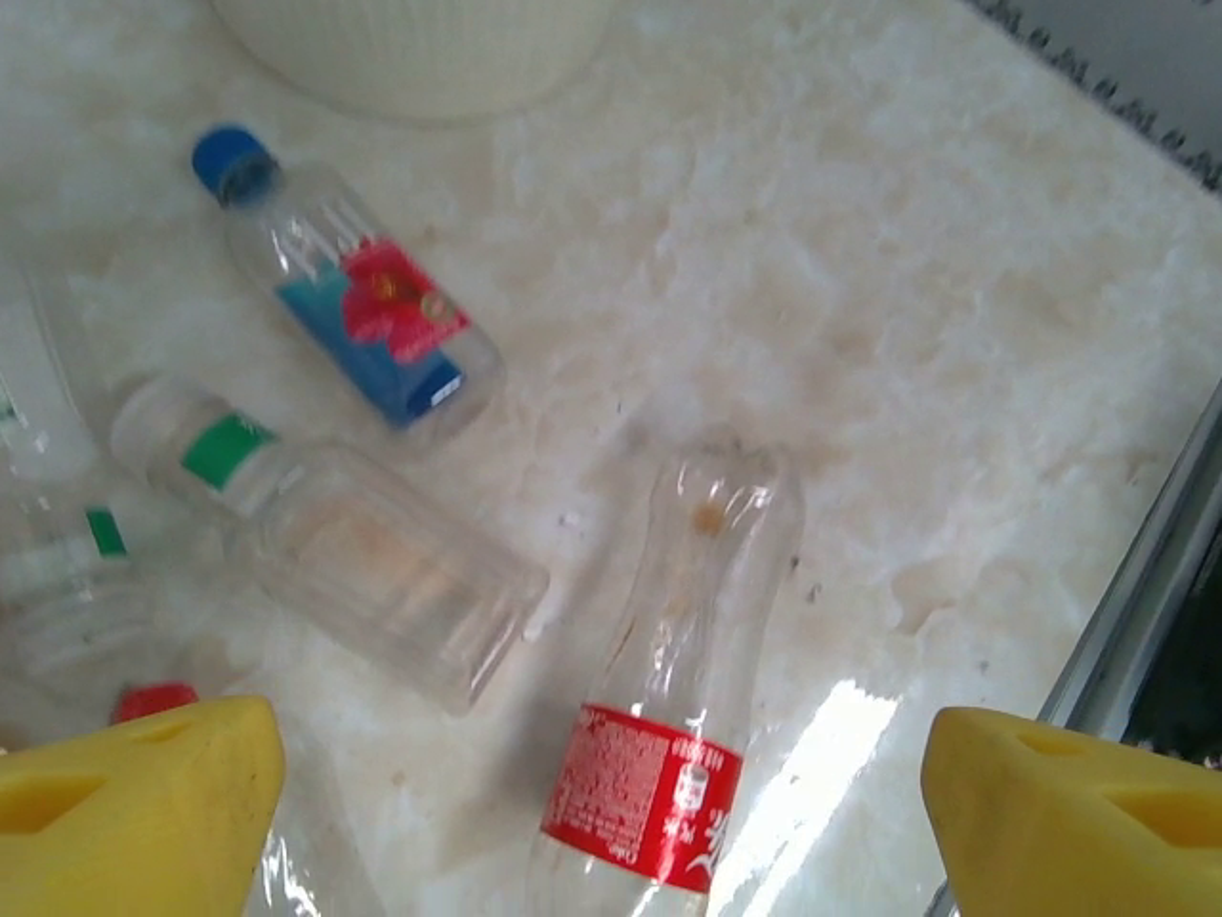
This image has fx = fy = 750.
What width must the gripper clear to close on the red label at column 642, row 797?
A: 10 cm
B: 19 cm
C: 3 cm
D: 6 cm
D: 6 cm
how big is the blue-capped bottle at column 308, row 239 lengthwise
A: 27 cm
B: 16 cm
B: 16 cm
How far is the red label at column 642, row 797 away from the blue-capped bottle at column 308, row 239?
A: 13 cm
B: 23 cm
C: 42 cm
B: 23 cm
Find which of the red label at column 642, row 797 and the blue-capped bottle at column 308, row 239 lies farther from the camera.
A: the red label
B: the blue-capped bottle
B: the blue-capped bottle
